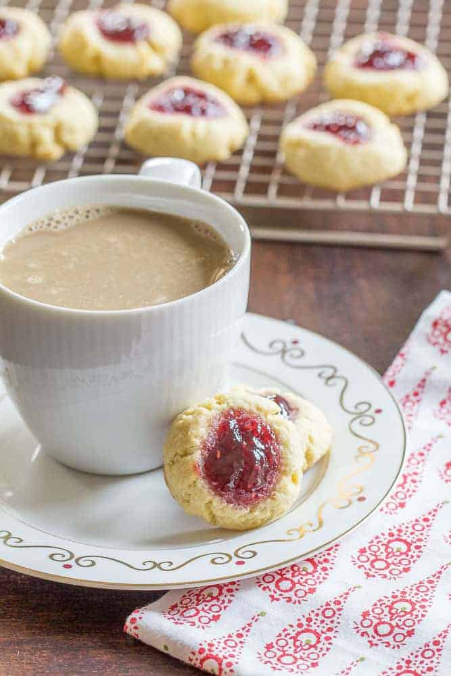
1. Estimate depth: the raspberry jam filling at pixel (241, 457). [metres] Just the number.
0.483
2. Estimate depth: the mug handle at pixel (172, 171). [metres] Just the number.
0.548
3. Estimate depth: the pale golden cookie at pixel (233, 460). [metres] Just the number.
0.483
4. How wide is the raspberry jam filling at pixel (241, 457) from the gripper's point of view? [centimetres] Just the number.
2.6
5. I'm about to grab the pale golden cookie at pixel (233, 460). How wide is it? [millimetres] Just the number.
46
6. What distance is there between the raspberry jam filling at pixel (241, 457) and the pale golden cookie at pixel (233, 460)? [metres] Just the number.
0.003
